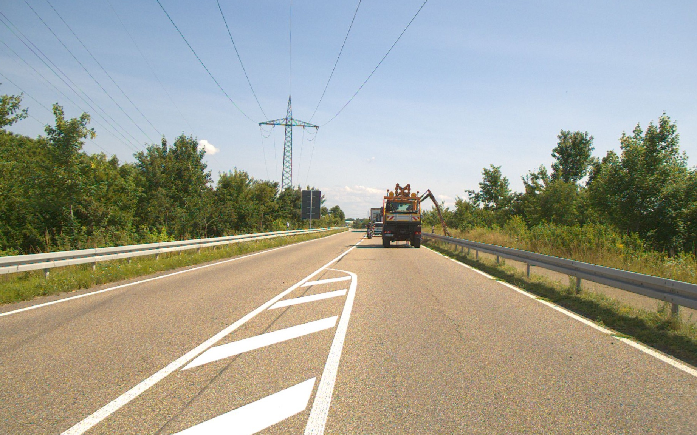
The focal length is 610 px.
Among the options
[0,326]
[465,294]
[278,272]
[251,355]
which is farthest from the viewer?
[278,272]

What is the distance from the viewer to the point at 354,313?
10086mm

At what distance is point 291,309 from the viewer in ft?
34.3

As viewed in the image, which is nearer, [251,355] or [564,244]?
[251,355]

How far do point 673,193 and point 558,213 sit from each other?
1278 centimetres

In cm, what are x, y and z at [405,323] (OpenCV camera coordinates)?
(86, 153, 920)

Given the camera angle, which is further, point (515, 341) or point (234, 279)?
point (234, 279)

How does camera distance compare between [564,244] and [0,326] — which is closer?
[0,326]

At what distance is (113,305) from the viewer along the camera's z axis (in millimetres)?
10774

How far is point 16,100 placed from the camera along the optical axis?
59.2 ft

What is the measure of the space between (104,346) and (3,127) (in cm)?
1255

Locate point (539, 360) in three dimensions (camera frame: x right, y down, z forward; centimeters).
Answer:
(215, 153, 682)

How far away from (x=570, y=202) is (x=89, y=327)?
36.6 m

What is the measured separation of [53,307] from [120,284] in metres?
3.78

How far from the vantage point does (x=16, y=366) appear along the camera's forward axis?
631 centimetres

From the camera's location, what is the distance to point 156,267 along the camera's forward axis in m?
17.2

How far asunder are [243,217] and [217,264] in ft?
115

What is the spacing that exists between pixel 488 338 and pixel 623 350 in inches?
64.5

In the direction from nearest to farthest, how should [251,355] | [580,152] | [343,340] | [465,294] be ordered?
[251,355] < [343,340] < [465,294] < [580,152]

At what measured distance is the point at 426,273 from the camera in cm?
1795

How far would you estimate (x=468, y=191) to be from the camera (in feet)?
189

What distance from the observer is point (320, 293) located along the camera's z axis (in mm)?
12705

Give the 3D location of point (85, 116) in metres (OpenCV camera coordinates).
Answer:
(-10.02, -3.68, 23.47)
